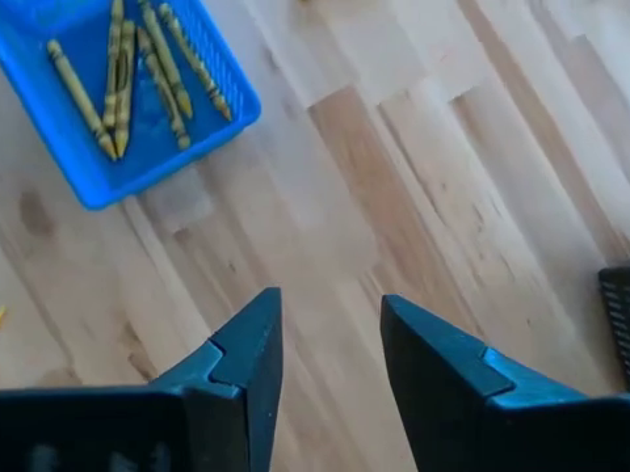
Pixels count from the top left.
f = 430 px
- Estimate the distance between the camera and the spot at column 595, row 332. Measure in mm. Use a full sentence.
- In camera coordinates, the spot at column 595, row 332 has a depth of 309 millimeters.
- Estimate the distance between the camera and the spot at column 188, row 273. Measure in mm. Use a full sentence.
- In camera coordinates, the spot at column 188, row 273 has a depth of 290 millimeters.
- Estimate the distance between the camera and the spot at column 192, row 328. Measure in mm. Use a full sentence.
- In camera coordinates, the spot at column 192, row 328 has a depth of 289 millimeters.
